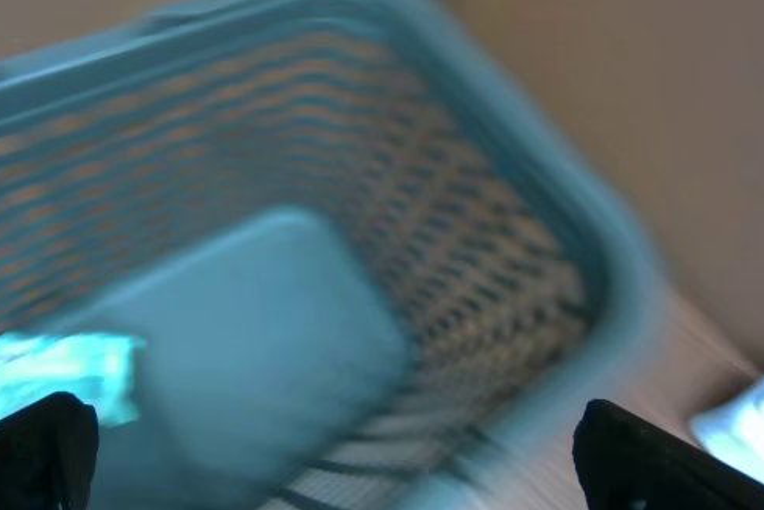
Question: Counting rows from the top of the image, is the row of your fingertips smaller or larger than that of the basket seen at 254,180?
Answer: The row number is larger for the fingertips.

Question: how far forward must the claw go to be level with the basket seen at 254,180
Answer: It's 36.2cm.

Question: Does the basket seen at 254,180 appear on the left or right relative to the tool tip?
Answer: Hmm, left.

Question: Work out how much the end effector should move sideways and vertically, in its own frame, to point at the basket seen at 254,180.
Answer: Go 6.9cm left and 7.7cm down.

